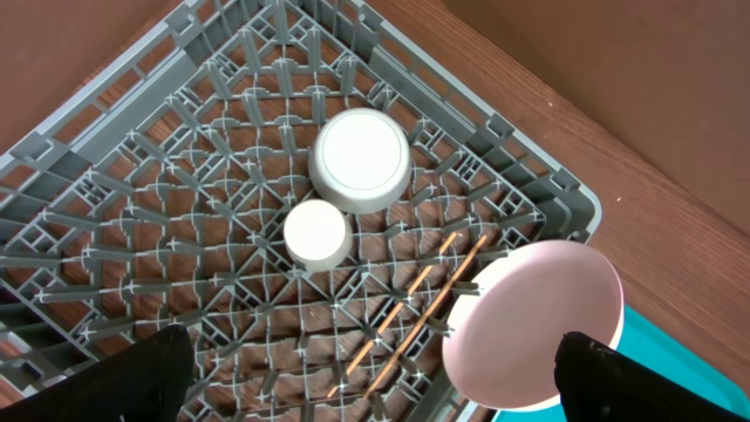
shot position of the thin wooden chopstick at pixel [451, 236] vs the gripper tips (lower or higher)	higher
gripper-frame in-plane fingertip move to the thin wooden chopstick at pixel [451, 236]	94 mm right and 164 mm down
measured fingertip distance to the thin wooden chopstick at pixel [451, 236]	391 mm
